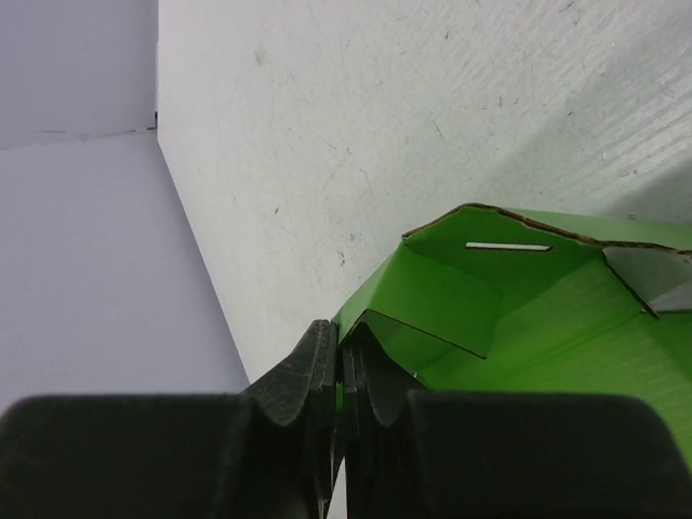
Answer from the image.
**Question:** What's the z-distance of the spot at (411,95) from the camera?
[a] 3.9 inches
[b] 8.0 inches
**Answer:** b

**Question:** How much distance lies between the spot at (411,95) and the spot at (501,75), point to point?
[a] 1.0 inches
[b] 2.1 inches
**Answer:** b

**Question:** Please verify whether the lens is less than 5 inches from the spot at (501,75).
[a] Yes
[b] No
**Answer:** b

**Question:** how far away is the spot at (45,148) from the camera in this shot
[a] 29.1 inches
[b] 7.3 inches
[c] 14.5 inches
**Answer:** a

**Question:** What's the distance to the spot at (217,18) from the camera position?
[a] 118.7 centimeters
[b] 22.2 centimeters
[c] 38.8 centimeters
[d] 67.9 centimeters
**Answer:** c

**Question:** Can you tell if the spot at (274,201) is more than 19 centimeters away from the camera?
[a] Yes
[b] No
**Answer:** a

